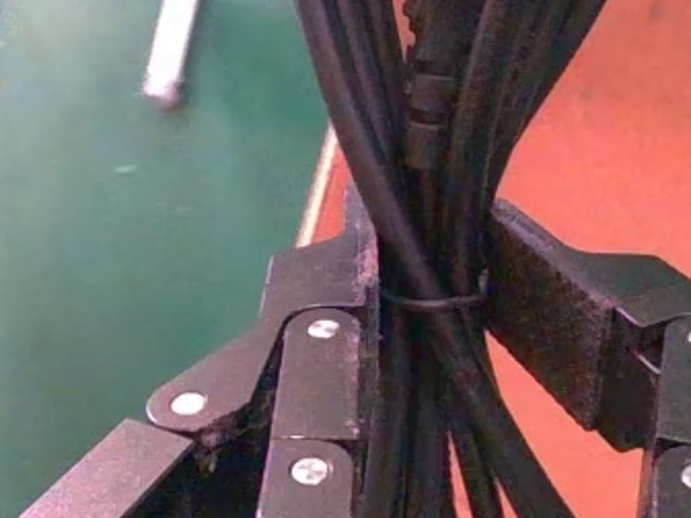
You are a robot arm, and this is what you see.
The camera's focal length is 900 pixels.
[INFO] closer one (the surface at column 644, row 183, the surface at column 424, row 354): the surface at column 424, row 354
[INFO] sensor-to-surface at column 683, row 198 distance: 0.261 meters
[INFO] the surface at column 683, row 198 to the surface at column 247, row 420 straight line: 0.193 meters
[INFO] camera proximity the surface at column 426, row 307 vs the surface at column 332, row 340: the surface at column 332, row 340
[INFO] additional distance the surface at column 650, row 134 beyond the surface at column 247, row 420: 0.160 meters
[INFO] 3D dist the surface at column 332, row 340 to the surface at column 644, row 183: 0.183 meters
